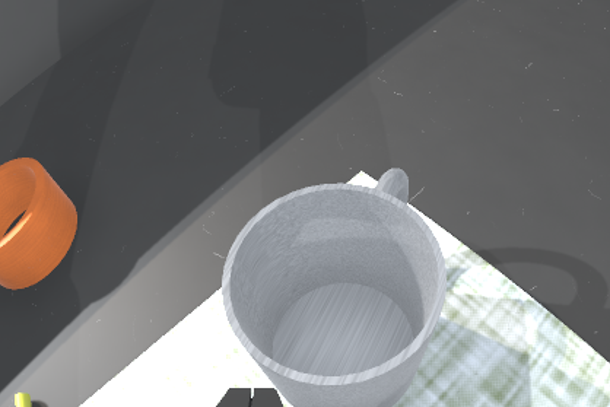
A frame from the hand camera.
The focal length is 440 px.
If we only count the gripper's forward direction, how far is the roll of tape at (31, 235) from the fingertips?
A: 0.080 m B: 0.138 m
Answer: B
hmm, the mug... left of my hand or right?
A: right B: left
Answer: A
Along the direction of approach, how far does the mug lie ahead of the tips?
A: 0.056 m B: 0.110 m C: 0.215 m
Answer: B
